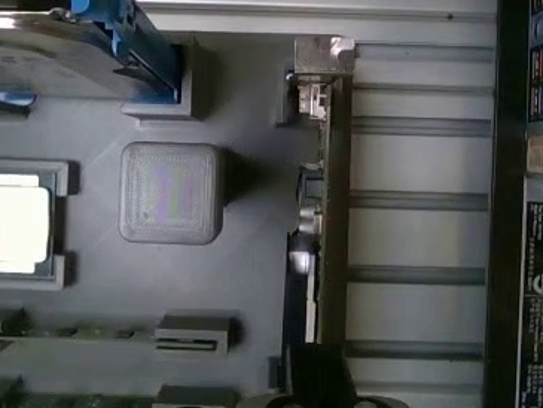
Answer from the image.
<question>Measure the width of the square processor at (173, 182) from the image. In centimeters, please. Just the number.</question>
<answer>2.9</answer>
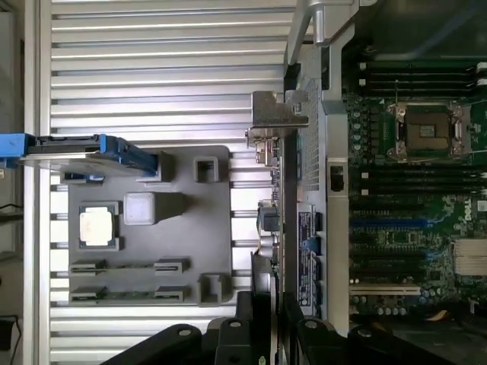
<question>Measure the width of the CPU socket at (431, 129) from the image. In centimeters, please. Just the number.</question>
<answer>8.6</answer>
